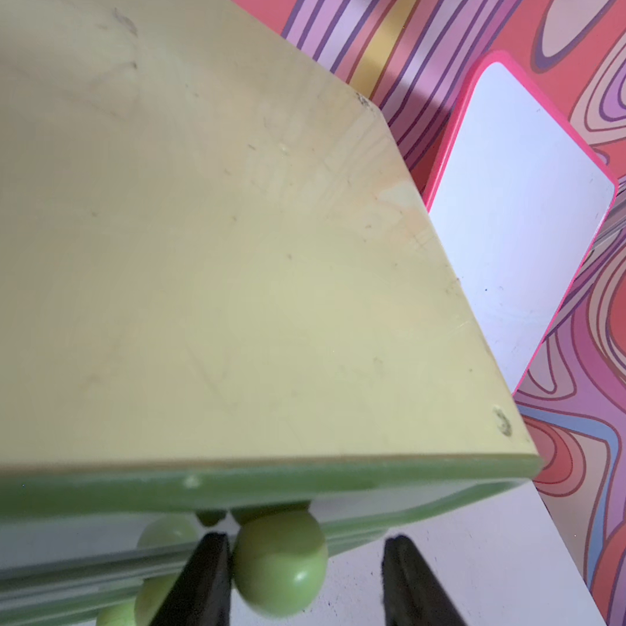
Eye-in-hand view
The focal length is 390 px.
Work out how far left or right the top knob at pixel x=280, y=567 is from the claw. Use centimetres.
Left: 0.8 cm

